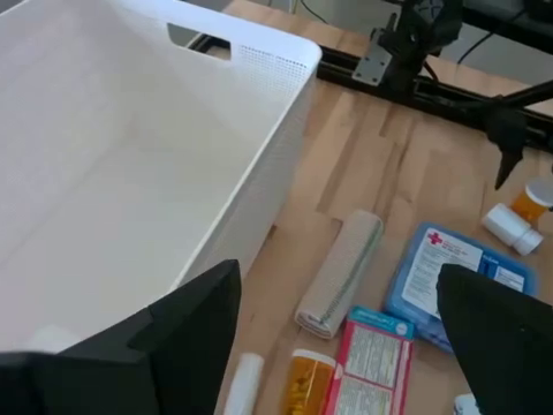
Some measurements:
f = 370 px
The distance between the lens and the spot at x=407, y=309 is 407 millimeters.
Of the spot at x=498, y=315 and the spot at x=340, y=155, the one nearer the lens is the spot at x=498, y=315.
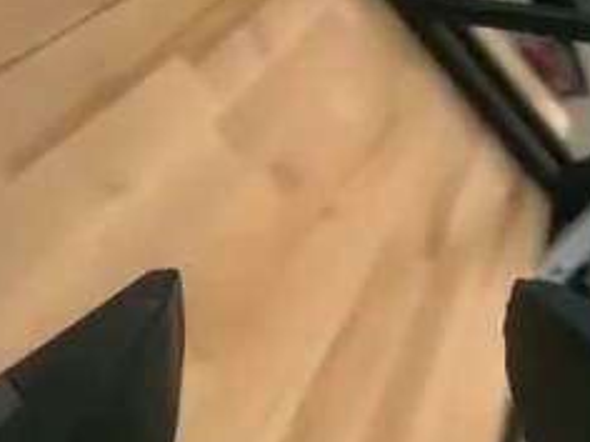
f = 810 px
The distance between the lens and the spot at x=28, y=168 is 377 millimeters.
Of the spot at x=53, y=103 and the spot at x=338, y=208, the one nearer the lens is the spot at x=53, y=103.
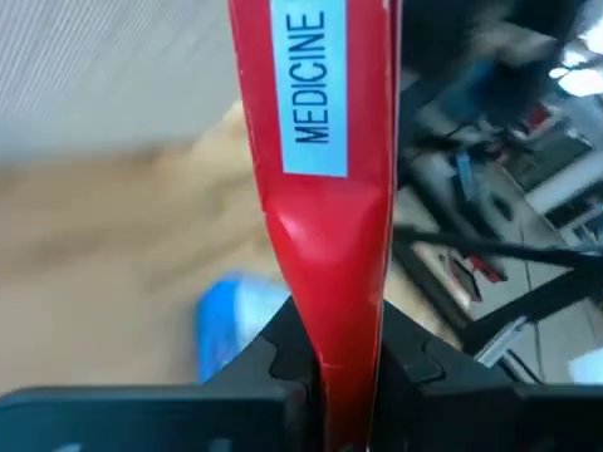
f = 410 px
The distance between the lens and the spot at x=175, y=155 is 433 millimeters.
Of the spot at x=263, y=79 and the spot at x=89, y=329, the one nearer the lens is the spot at x=263, y=79.
